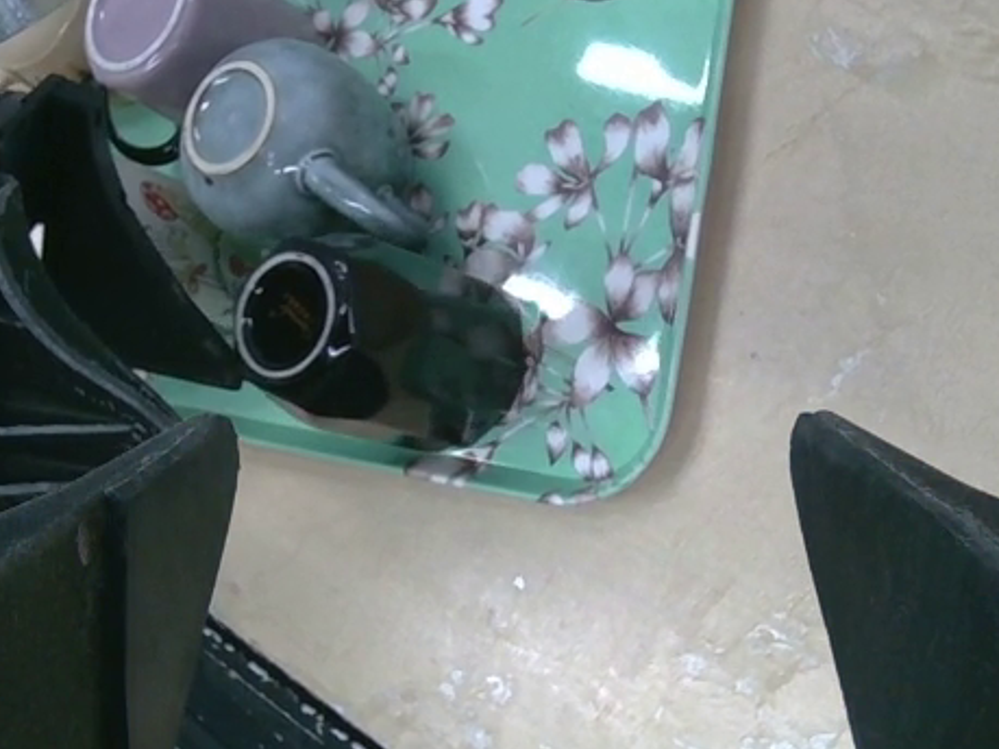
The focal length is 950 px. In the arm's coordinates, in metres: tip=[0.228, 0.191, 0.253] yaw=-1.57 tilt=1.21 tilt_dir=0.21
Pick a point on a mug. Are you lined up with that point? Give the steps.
Mug: at (297, 164)
Spot straight below the gripper: (825, 517)
Offset right in the image ≈ -0.189 m
Offset up in the image ≈ 0.149 m
Image right, in the arm's axes = (cos(yaw), sin(yaw)) = (cos(-1.57), sin(-1.57)) = (0.001, -1.000)
Image up, in the arm's axes = (-sin(yaw), cos(yaw)) = (1.000, 0.001)
Move = offset right · image right + offset up · image up = -0.189 · (0.001, -1.000) + 0.149 · (1.000, 0.001) = (0.149, 0.189) m
Goal = tip + move = (0.228, 0.191) + (0.149, 0.189) = (0.377, 0.380) m
Length of the move = √(0.149² + 0.189²) = 0.241 m
Lined up (within 0.02 m)? 0.241 ≥ 0.02, so no
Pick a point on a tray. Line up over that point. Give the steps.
Tray: at (547, 66)
Spot straight below the gripper: (825, 517)
Offset right in the image ≈ -0.108 m
Offset up in the image ≈ 0.213 m
Image right, in the arm's axes = (cos(yaw), sin(yaw)) = (cos(-1.57), sin(-1.57)) = (0.001, -1.000)
Image up, in the arm's axes = (-sin(yaw), cos(yaw)) = (1.000, 0.001)
Move = offset right · image right + offset up · image up = -0.108 · (0.001, -1.000) + 0.213 · (1.000, 0.001) = (0.213, 0.108) m
Goal = tip + move = (0.228, 0.191) + (0.213, 0.108) = (0.441, 0.299) m
Length of the move = √(0.213² + 0.108²) = 0.239 m
Lined up to begin with (within 0.02 m)? 0.239 ≥ 0.02, so no
